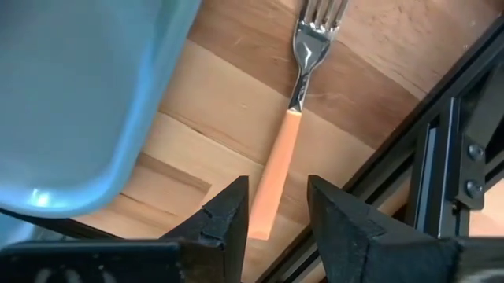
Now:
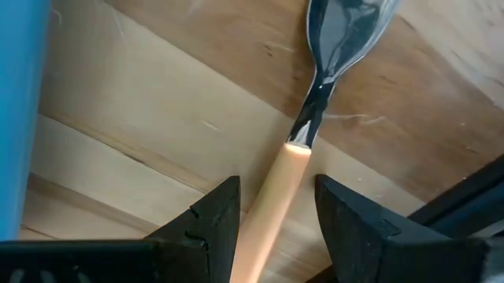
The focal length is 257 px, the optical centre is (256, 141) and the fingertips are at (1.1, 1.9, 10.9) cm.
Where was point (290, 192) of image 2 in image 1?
[292, 144]
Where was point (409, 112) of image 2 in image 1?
[353, 90]
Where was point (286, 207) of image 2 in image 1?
[289, 158]
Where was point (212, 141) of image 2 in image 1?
[244, 116]
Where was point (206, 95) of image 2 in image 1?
[242, 88]
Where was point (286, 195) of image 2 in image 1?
[289, 149]
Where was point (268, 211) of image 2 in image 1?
[277, 165]
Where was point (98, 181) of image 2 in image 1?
[172, 150]
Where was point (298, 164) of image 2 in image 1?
[294, 123]
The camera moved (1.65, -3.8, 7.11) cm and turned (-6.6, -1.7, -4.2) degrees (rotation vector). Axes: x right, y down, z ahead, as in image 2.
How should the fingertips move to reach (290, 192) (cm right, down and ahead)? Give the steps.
Same point in image 1: (292, 144)
Lens distortion: small
With the camera's turn undone = (292, 144) rotated by (6.6, 1.7, 4.2) degrees = (301, 117)
Disparity in y = 117 − 192 = -75 px
Pixels from centre = 117 − 141 = -24 px
Depth = (focal length × move down − pixels from centre × move ahead) ÷ disparity = (257 × (-3.8) − (-24) × 7.11) ÷ (-75) = (-976.6 − (-170.64)) ÷ (-75) = -805.96 ÷ (-75) = 10.7 cm
Right of the camera = (x − centre x) × depth ÷ focal length = (290 − 256) × 10.7 ÷ 257 = 1.4 cm
Down from the camera = (y − centre y) × depth ÷ focal length = (192 − 141) × 10.7 ÷ 257 = 2.1 cm
From the fingertips = (right, down, depth) − fingertips = (1.4, 2.1, 10.7) − (1.1, 1.9, 10.9) = (0.3, 0.2, -0.2) cm
Is that point where the fingertips would close? yes
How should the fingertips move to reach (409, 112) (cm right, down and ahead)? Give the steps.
Same point in image 1: (353, 90)
Lens distortion: small
With the camera's turn undone = (353, 90) rotated by (6.6, 1.7, 4.2) degrees = (370, 66)
Disparity in y = 66 − 112 = -46 px
Pixels from centre = 66 − 141 = -75 px
Depth = (focal length × move down − pixels from centre × move ahead) ÷ disparity = (257 × (-3.8) − (-75) × 7.11) ÷ (-46) = (-976.6 − (-533.25)) ÷ (-46) = -443.35 ÷ (-46) = 9.6 cm
Right of the camera = (x − centre x) × depth ÷ focal length = (409 − 256) × 9.6 ÷ 257 = 5.7 cm
Down from the camera = (y − centre y) × depth ÷ focal length = (112 − 141) × 9.6 ÷ 257 = -1.1 cm
From the fingertips = (right, down, depth) − fingertips = (5.7, -1.1, 9.6) − (1.1, 1.9, 10.9) = (4.6, -3.0, -1.3) cm
Is that point where the fingertips would close? no
